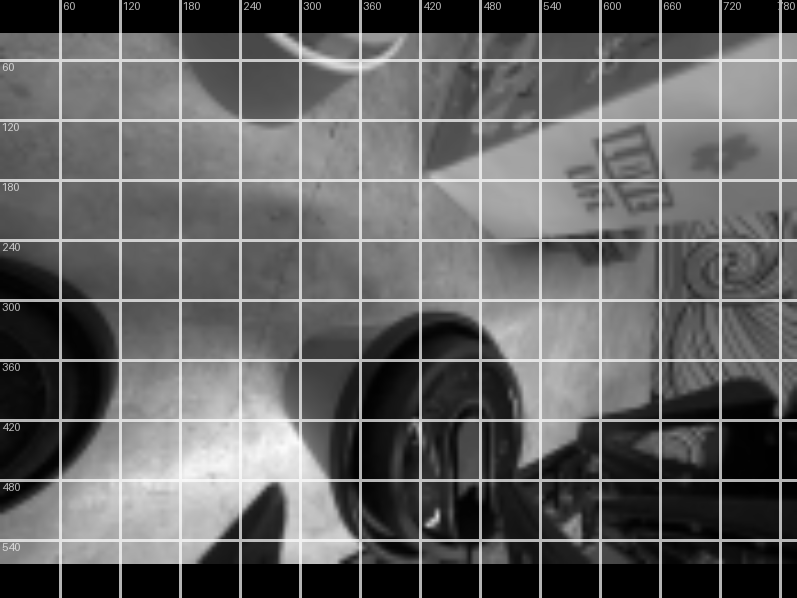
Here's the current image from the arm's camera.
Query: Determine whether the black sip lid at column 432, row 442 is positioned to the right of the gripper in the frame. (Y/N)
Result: Y
